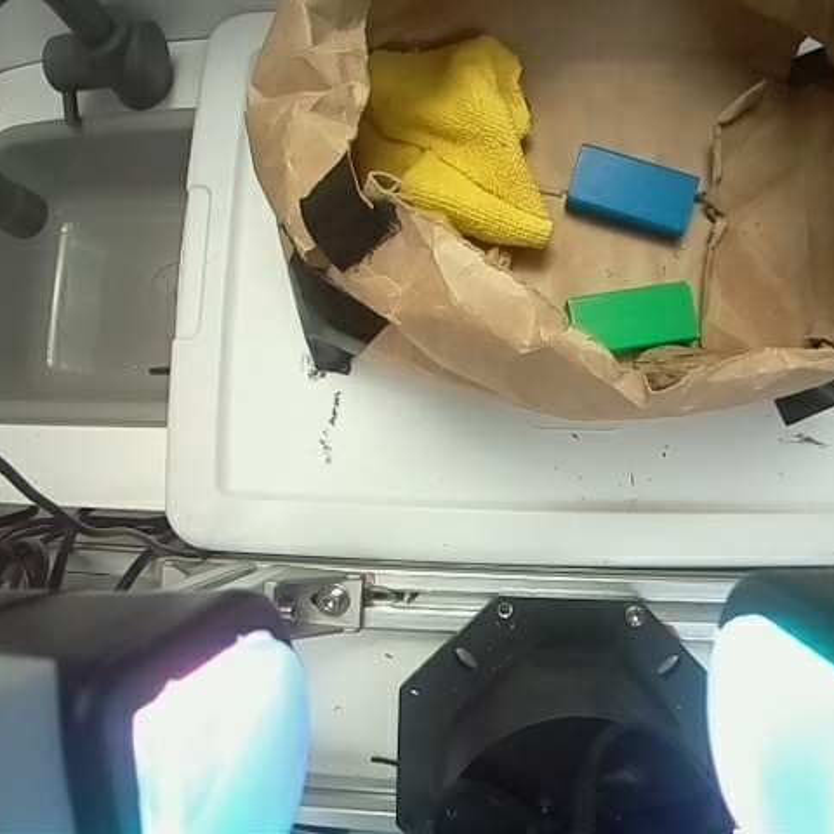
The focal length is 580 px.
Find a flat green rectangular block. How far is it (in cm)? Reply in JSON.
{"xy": [633, 317], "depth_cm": 27.4}
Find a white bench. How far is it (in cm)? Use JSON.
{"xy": [565, 487], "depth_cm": 28.2}
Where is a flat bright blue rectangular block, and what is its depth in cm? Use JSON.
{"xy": [633, 188], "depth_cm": 27.6}
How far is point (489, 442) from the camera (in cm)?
28.4
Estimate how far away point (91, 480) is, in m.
0.303
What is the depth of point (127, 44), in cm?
28.2
